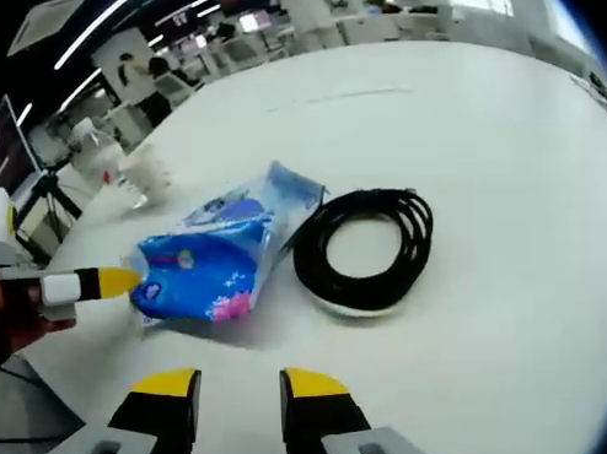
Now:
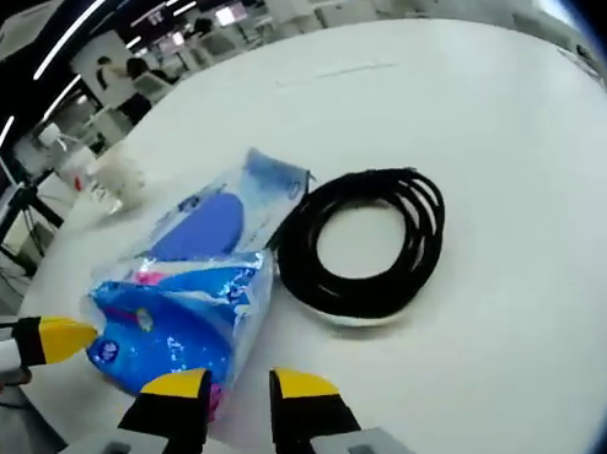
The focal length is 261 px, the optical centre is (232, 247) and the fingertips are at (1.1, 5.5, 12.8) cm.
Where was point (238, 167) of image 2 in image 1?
[261, 177]
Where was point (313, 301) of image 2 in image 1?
[321, 292]
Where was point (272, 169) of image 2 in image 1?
[292, 182]
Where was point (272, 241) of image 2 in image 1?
[289, 242]
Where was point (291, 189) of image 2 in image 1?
[308, 200]
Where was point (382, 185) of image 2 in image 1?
[385, 203]
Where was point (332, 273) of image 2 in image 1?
[338, 271]
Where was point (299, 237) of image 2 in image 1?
[312, 241]
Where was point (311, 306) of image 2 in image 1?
[319, 296]
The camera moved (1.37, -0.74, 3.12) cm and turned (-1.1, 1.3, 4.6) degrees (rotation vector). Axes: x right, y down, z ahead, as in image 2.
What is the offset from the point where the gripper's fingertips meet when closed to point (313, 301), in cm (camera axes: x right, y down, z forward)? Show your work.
Match in image 1: (321, 292)
Lens distortion: small
With the camera's turn undone = (321, 292) rotated by (1.1, -1.3, -4.6) degrees = (317, 280)
Parallax in y = 280 - 301 = -21 px
Pixels from centre = 280 - 247 = 33 px
Depth = (focal length * move down - pixels from centre * move ahead) / parallax = (261 * (-0.74) - 33 * 3.12) / (-21) = (-193.14 - 102.96) / (-21) = -296.1 / (-21) = 14.1 cm
Right of the camera ≈ 4.6 cm
Down from the camera ≈ 3.1 cm
From the fingertips = (right, down, depth) - fingertips = (4.6, 3.1, 14.1) - (1.1, 5.5, 12.8) = (3.5, -2.4, 1.3) cm
Between the fingers? no
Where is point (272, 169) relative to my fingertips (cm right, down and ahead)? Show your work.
Match in image 1: (292, 182)
Lens distortion: small
With the camera's turn undone = (292, 182) rotated by (1.1, -1.3, -4.6) degrees = (280, 173)
Parallax in x = 280 - 272 = 8 px, too small to triangulate
Estimated depth ≈ 21.0 cm
Right of the camera ≈ 3.3 cm
Down from the camera ≈ -6.5 cm
From the fingertips = (right, down, depth) - fingertips = (3.3, -6.5, 21.0) - (1.1, 5.5, 12.8) = (2.2, -12.0, 8.2) cm
Between the fingers? no
